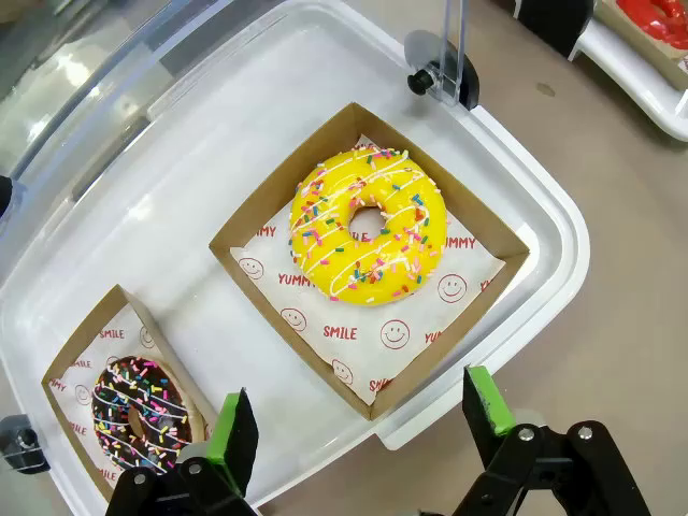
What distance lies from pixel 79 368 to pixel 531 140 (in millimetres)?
391

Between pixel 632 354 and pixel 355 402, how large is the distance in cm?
19.3

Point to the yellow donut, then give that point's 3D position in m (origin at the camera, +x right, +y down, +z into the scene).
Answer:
(369, 224), at (0.016, -0.025, 0.245)

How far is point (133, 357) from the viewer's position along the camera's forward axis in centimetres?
23.4

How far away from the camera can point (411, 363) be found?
0.724 ft

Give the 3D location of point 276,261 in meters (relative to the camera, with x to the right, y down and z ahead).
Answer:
(-0.043, -0.001, 0.251)

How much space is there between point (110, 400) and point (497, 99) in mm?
347

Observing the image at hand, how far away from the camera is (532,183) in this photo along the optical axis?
21.5 centimetres

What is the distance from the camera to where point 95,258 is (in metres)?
0.281

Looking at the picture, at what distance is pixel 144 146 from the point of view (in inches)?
11.02

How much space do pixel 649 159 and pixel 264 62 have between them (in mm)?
316

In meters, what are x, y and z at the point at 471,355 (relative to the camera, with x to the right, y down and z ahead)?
(0.072, 0.052, 0.207)

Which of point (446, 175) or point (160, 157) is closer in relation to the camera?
point (446, 175)

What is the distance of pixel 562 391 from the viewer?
0.709ft

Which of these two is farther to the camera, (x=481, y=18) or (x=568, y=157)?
(x=481, y=18)

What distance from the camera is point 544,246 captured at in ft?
0.704

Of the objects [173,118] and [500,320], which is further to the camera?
[173,118]

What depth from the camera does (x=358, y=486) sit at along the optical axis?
0.228m
